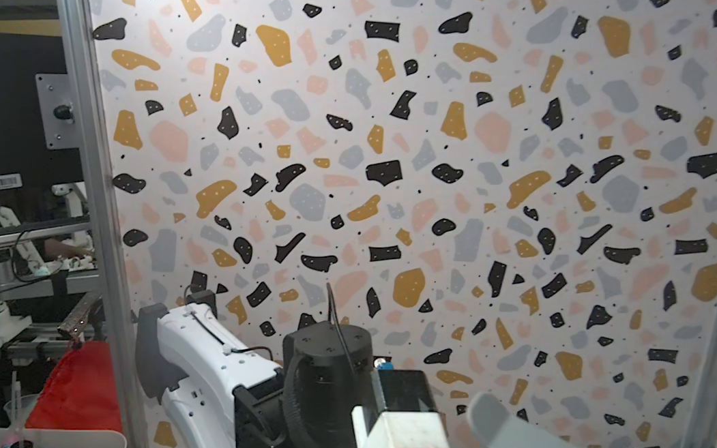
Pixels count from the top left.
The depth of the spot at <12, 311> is one thousand one hundred seventy-six millimetres.
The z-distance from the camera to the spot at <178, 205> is six hundred ninety-eight millimetres.
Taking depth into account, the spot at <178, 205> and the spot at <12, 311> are eight hundred eighty millimetres apart.
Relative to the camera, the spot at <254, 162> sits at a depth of seven hundred eight millimetres.
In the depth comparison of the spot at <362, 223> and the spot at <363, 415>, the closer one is the spot at <363, 415>.
